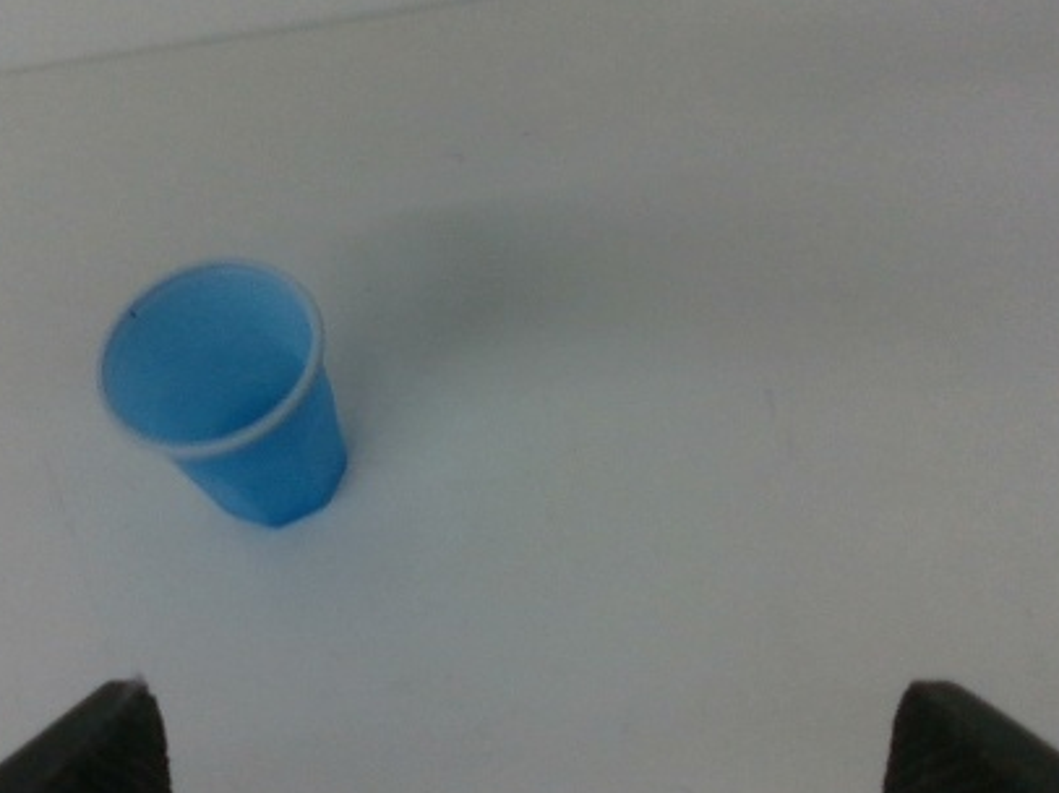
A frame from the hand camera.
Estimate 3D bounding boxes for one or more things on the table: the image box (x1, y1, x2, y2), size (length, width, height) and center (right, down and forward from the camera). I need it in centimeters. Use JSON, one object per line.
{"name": "blue plastic cup", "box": [102, 261, 347, 527], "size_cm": [7.3, 6.6, 7.8], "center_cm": [-9.4, 0.5, 38.8]}

